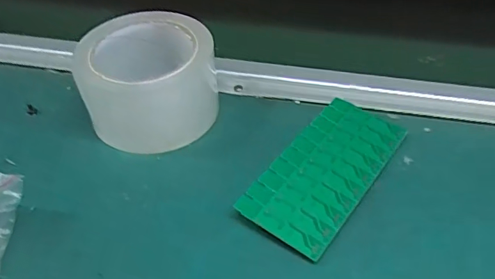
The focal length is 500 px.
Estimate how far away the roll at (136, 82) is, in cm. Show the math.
Opposite edges: (73, 79), (217, 79)
Actual size: about 11.3 cm
Size in the image = 217 - 73 = 144 px
Distance from the camera = focal length * actual size / size in the image = 500 * 11.3 / 144 = 39.2 cm
